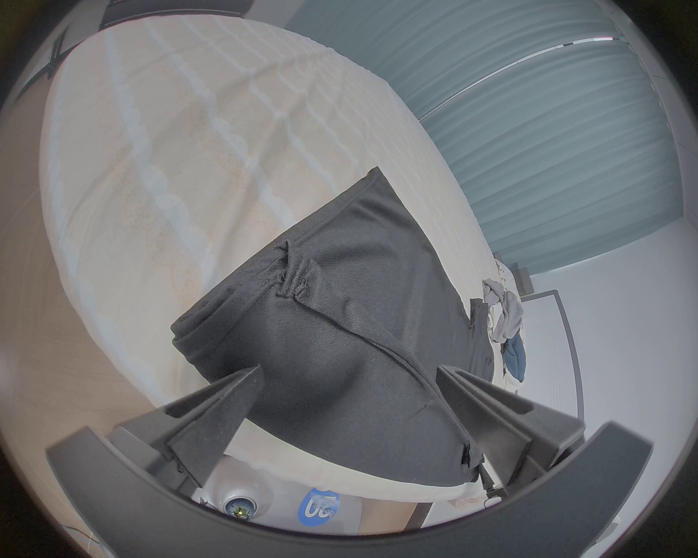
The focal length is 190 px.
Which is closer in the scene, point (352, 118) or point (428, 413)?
point (428, 413)

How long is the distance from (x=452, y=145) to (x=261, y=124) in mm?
1567

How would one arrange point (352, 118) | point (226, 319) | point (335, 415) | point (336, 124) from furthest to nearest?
point (352, 118) → point (336, 124) → point (335, 415) → point (226, 319)

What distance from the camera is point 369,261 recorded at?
0.19 meters

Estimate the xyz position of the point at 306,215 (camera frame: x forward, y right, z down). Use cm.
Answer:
(15.8, -3.6, -5.6)

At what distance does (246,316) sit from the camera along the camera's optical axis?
0.331 ft

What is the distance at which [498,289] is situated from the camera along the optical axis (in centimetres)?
58.7

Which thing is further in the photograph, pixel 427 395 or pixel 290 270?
pixel 427 395

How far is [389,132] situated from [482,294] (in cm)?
58.2

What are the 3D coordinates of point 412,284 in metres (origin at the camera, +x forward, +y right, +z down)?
(0.240, 0.085, 0.008)

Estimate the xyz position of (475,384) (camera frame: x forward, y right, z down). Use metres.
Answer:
(0.065, 0.055, 0.045)

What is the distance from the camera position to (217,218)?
0.11 metres

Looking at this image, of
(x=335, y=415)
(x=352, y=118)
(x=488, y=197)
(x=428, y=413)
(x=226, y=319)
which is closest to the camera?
(x=226, y=319)

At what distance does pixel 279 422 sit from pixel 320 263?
0.12 metres

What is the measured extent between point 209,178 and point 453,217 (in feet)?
2.11

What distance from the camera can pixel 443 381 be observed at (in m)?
0.08

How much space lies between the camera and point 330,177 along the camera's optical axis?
0.19 meters

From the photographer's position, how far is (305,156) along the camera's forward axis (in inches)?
6.98

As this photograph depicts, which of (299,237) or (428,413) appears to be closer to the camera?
(299,237)

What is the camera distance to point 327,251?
157 millimetres

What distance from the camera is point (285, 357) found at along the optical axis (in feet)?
0.36

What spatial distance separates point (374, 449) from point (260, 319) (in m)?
0.15

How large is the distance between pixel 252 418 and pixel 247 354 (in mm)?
40
